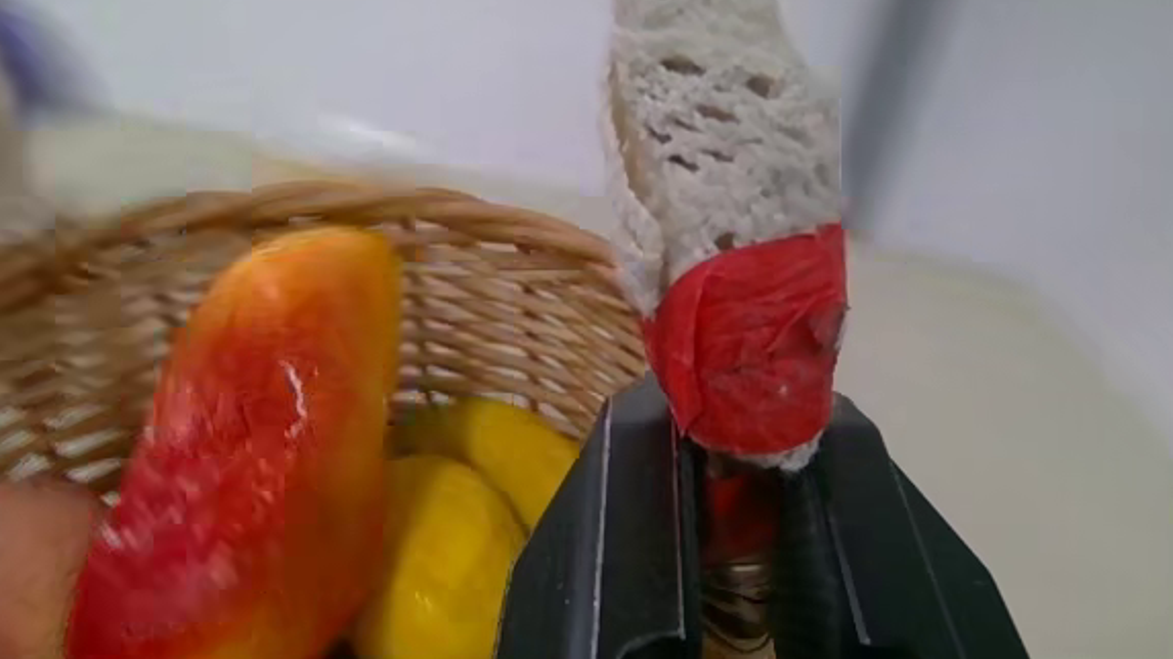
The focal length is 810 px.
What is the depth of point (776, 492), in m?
0.07
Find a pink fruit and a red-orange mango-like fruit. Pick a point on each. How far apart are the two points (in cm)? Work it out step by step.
Pink fruit: at (21, 631), depth: about 15.5 cm
Red-orange mango-like fruit: at (234, 465), depth: about 14.9 cm
Gap across the image: about 5.6 cm
Depth gap = 15.5 - 14.9 = 0.6 cm
Total distance = sqrt(gap across the image^2 + depth gap^2) = sqrt(5.6^2 + 0.6^2) = 5.6 cm
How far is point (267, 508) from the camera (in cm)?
14.9
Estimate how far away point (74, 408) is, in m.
0.20
